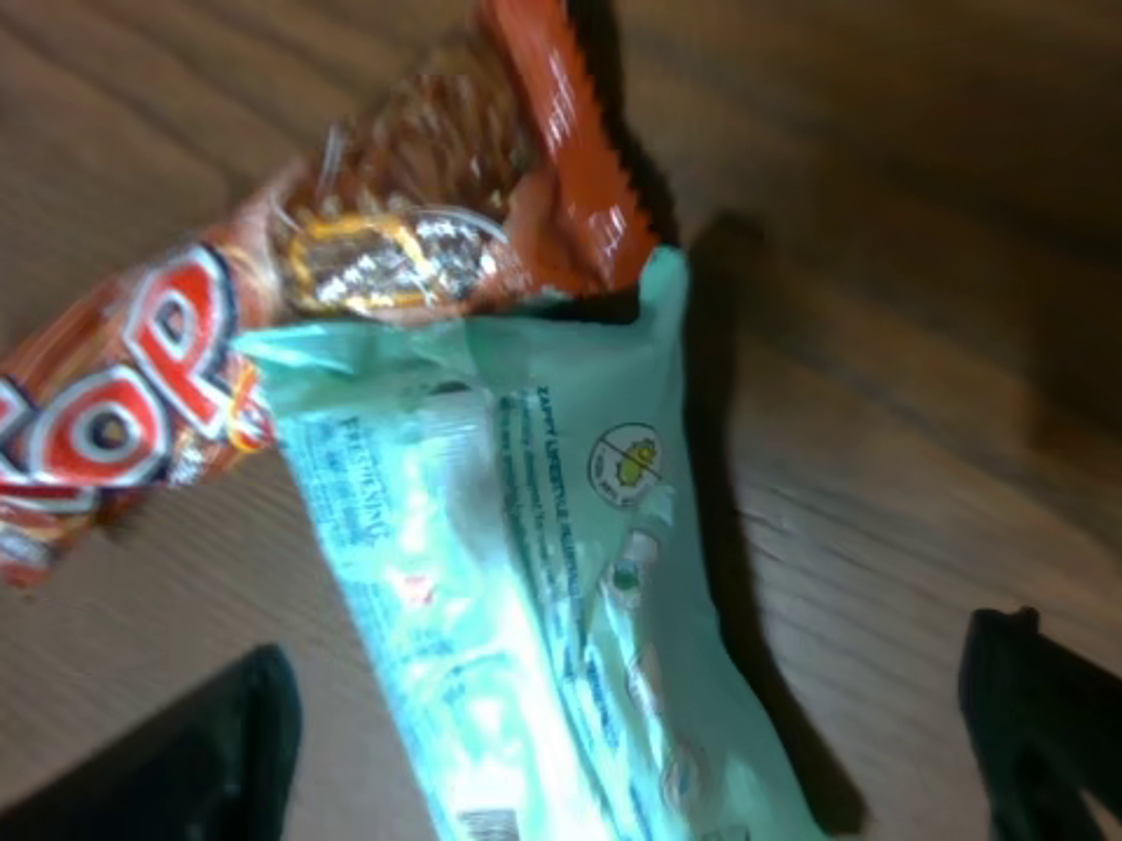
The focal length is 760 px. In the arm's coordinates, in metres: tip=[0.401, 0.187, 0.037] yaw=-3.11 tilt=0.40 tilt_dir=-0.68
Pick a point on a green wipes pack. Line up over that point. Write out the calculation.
Green wipes pack: at (482, 431)
Where the gripper would land: (657, 613)
Offset right in the picture ≈ -0.024 m
Offset up in the picture ≈ 0.030 m
Picture right, in the arm's axes = (cos(yaw), sin(yaw)) = (cos(-3.11), sin(-3.11)) = (-1.000, -0.032)
Picture up, in the arm's axes = (-sin(yaw), cos(yaw)) = (0.032, -1.000)
Move = offset right × picture right + offset up × picture up = -0.024 × (-1.000, -0.032) + 0.030 × (0.032, -1.000) = (0.025, -0.029) m
Goal = tip + move = (0.401, 0.187) + (0.025, -0.029) = (0.426, 0.158) m
Length of the move = √(0.025² + (-0.029)²) = 0.038 m
Lined up before moving (within 0.02 m)? 0.038 ≥ 0.02, so no
